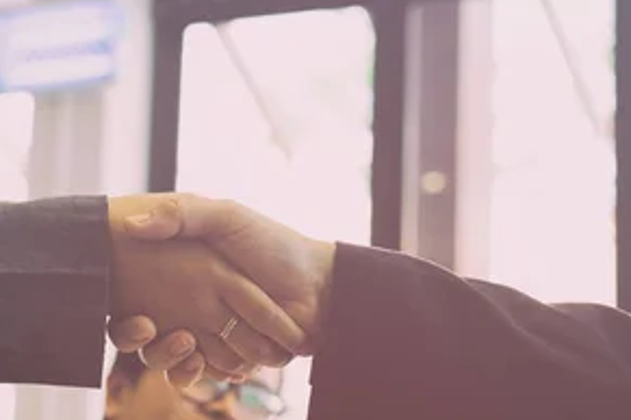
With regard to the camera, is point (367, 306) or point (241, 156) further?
point (241, 156)

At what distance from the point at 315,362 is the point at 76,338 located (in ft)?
0.72

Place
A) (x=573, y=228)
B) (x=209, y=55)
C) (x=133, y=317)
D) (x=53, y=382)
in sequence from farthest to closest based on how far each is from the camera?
1. (x=209, y=55)
2. (x=573, y=228)
3. (x=133, y=317)
4. (x=53, y=382)

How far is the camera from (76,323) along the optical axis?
127 cm

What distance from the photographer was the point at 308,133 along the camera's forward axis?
4115 millimetres

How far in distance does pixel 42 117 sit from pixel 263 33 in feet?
2.20

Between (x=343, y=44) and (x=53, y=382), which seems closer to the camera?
(x=53, y=382)

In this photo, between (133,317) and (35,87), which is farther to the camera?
(35,87)

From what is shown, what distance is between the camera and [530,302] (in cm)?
144

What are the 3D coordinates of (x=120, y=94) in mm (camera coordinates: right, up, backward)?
(-553, 329, -4230)

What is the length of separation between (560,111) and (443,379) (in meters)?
2.55

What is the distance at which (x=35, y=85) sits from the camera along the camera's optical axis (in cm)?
422

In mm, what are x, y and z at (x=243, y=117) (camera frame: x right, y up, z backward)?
(-205, 265, -4278)

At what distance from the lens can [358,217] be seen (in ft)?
13.0

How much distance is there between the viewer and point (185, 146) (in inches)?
170

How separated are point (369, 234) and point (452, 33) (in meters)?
0.61

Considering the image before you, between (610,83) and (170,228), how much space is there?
2363 millimetres

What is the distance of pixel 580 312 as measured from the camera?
1442 millimetres

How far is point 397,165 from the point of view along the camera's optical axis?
395 cm

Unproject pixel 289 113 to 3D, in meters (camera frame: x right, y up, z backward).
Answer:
(-0.07, 0.27, -4.17)

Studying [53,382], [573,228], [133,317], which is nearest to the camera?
[53,382]

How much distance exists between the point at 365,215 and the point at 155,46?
35.1 inches

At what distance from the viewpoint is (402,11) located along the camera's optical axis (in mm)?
4028
